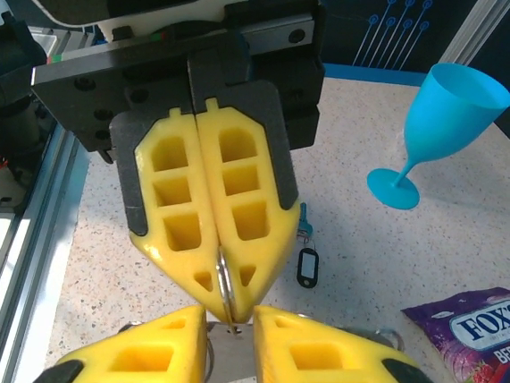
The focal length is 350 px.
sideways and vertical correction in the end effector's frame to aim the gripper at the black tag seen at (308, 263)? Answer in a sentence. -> Move 8.8 cm to the right and 16.5 cm down.
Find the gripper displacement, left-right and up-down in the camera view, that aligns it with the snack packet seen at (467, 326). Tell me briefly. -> 23.2 cm to the right and 19.1 cm down.
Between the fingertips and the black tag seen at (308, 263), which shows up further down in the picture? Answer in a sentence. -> In the picture, the fingertips appear further down.
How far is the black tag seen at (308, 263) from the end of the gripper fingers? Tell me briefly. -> Something like 30.5 cm.
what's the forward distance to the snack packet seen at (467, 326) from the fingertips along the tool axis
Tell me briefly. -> Close to 17.6 cm.
